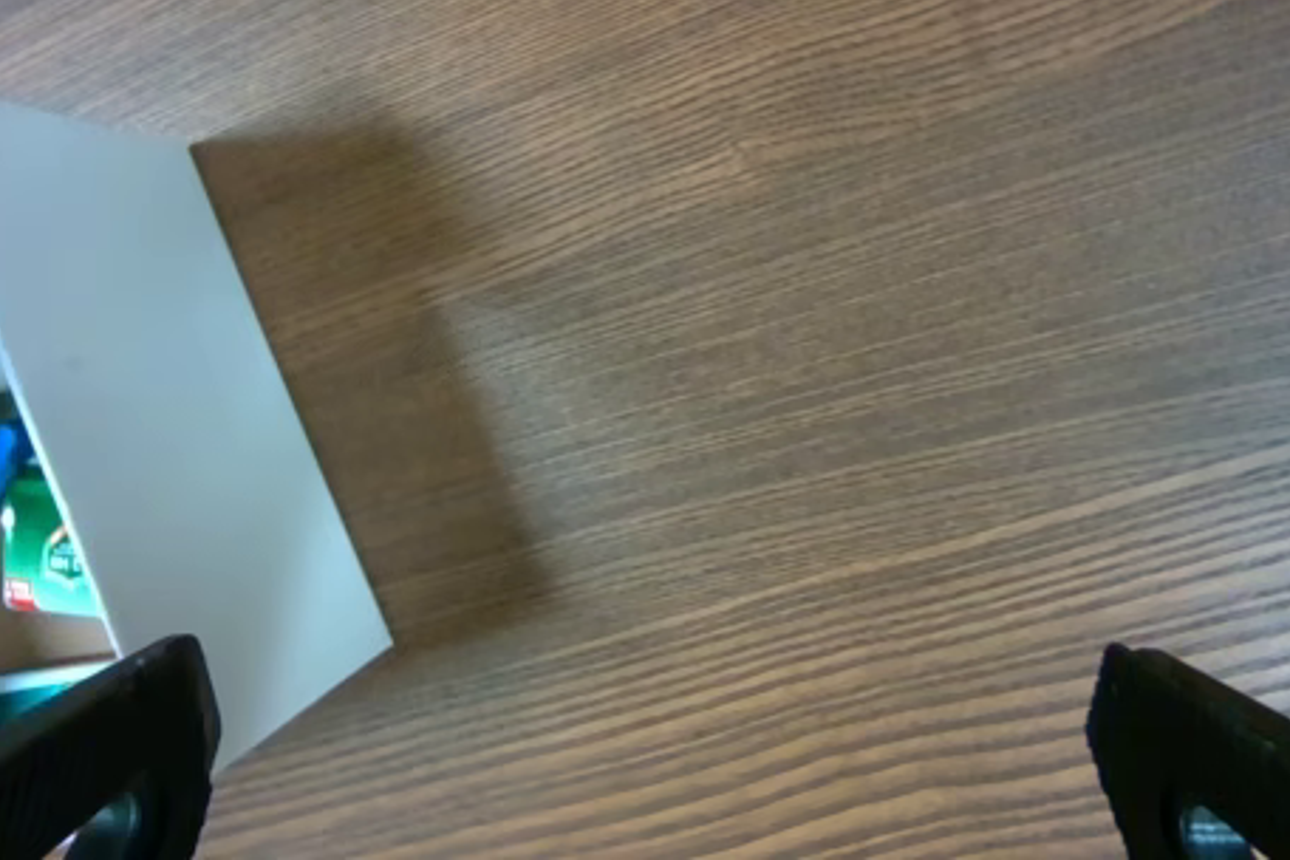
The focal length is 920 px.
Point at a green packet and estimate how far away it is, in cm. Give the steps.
Location: (41, 561)
Edge pixels: (6, 494), (55, 611)
Size in pixels = sqrt((55 - 6)^2 + (611 - 494)^2) = 127 px
Physical size: about 4.2 cm
Depth = focal length * physical size / size in pixels = 920 * 4.2 / 127 = 30.4 cm
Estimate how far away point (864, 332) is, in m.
0.276
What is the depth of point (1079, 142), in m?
0.262
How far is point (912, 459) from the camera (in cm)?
27.5
